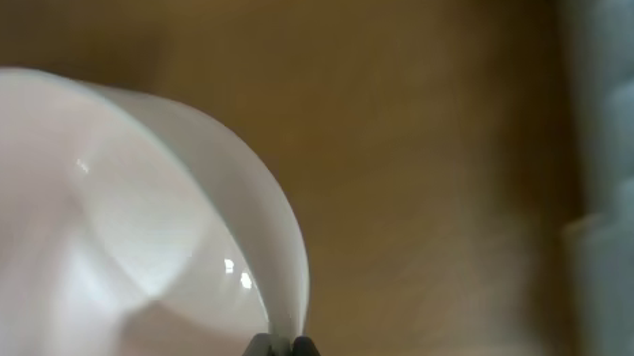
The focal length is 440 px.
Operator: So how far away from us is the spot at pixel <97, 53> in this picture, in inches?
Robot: Around 11.6 in.
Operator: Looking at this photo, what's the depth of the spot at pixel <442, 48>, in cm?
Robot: The depth is 26.6 cm.
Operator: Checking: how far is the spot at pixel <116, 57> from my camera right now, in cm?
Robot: The depth is 29.3 cm.
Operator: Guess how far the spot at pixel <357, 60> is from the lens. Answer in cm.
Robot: The depth is 27.3 cm.
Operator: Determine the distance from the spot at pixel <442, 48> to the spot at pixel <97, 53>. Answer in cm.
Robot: Around 22.6 cm, point to point.
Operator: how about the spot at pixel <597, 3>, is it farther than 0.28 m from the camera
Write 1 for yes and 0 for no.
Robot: 0
